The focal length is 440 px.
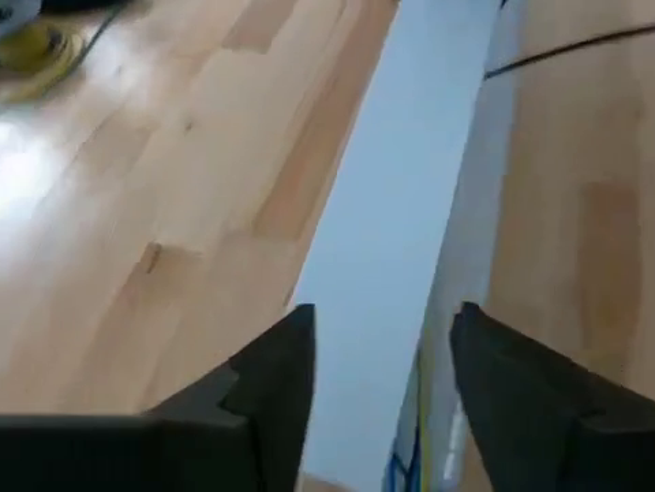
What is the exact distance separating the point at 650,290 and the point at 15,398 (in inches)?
12.87

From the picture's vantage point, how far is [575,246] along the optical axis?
0.234 metres

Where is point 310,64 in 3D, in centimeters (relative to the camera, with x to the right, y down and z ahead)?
(-1.3, -13.9, 34.0)

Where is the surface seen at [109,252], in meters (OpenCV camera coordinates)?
(-0.131, 0.004, 0.270)

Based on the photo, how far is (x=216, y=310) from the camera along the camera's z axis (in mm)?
240

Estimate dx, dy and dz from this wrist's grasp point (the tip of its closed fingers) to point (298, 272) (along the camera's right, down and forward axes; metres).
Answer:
(-0.029, -0.005, 0.137)

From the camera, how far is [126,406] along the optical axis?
0.219 metres

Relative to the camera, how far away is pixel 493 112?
0.290m

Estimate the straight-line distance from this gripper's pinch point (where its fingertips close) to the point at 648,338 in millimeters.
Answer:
171

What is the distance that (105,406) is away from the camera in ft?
0.722

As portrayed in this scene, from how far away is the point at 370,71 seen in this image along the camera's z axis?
32.7 centimetres

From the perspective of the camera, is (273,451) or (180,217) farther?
(180,217)

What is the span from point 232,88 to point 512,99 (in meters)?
0.202

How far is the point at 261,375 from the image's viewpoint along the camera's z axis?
0.069 m

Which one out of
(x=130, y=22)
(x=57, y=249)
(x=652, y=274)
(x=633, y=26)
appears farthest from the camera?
(x=130, y=22)

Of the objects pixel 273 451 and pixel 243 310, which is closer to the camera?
pixel 273 451

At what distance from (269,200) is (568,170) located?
182 mm

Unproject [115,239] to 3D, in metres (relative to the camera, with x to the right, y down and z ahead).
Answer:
(-0.130, -0.004, 0.274)

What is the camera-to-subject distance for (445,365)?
0.689 ft

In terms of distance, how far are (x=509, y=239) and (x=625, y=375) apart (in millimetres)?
85

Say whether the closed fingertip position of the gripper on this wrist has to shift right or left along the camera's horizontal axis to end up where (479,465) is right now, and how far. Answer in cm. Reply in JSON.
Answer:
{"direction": "right", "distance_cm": 5.2}

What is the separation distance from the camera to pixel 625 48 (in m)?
0.310

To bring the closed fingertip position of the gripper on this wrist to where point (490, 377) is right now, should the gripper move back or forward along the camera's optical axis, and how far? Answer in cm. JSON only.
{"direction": "back", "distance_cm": 2.7}

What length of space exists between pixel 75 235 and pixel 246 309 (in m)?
0.128

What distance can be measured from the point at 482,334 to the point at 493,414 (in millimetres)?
15

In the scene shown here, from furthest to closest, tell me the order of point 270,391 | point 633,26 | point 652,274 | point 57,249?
point 633,26
point 57,249
point 652,274
point 270,391
